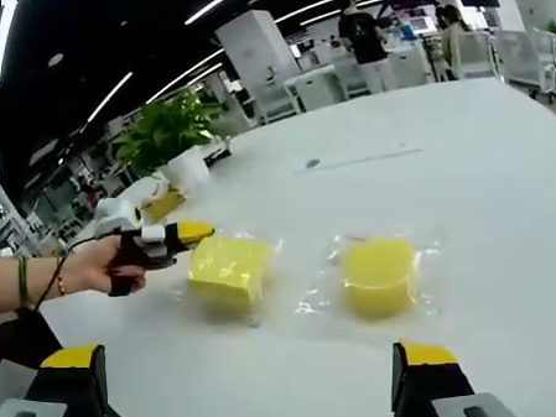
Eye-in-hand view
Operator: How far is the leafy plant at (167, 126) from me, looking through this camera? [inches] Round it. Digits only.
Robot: 29
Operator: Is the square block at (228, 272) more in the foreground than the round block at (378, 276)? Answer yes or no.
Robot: no
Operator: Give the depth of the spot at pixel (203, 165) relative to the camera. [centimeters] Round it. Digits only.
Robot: 86
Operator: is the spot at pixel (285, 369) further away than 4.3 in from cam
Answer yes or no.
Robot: yes
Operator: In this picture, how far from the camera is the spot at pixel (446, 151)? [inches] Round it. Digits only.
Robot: 16
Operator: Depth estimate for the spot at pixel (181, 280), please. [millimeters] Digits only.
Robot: 425
